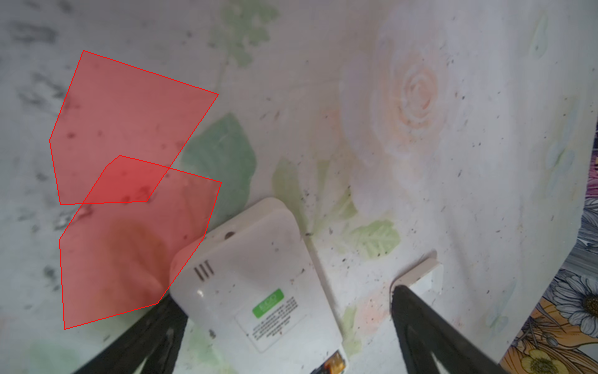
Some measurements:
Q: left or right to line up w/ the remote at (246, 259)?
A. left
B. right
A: A. left
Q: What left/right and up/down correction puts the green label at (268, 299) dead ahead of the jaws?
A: Left 1.0 cm / up 0.1 cm.
